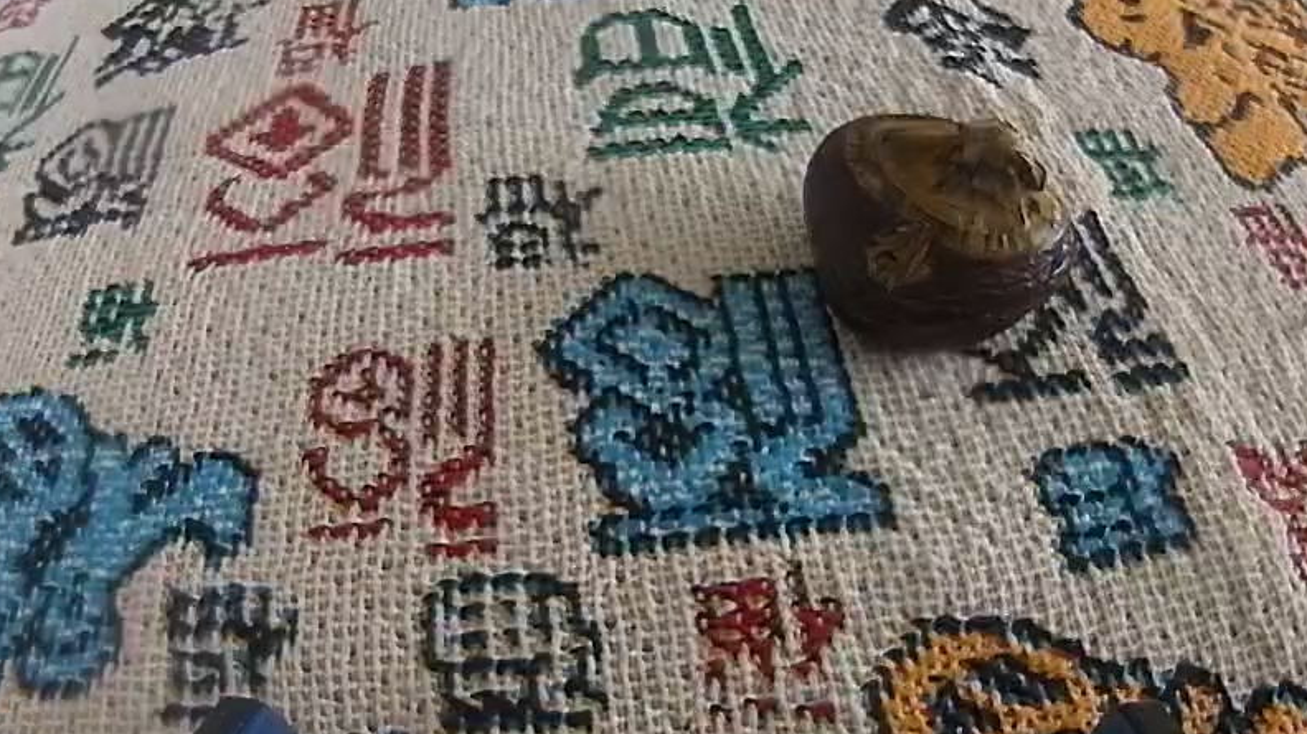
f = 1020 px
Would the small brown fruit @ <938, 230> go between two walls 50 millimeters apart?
yes
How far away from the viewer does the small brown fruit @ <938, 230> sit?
About 5.4 inches from the camera.
